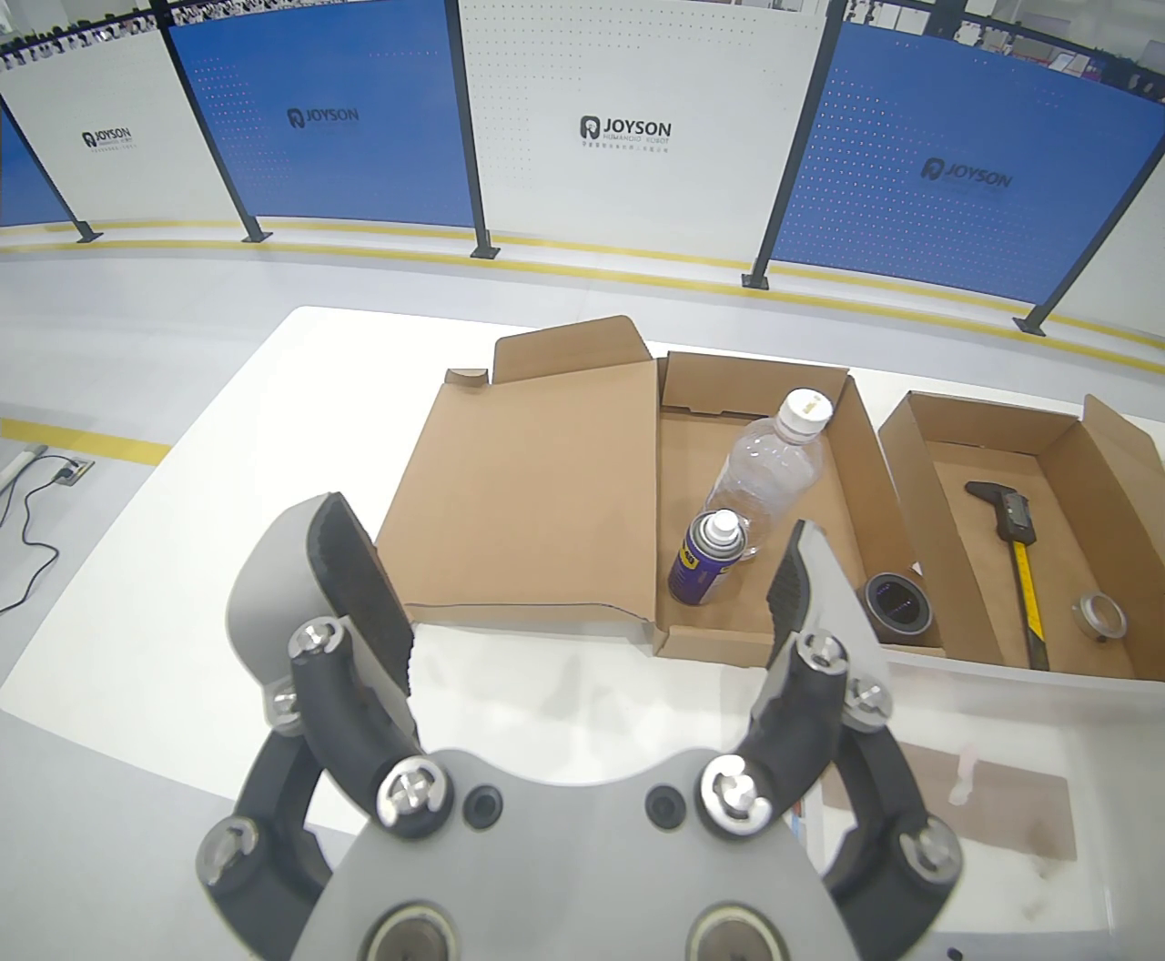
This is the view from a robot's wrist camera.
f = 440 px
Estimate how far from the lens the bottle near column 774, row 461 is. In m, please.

That's 0.314 meters.

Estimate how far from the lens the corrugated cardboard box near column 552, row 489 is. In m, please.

That's 0.422 meters.

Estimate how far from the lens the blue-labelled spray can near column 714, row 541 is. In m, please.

That's 0.319 meters.

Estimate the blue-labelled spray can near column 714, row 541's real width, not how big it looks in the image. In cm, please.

The blue-labelled spray can near column 714, row 541: about 4.0 centimeters.

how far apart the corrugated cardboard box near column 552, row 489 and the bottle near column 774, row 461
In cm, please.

Roughly 19.9 centimeters.

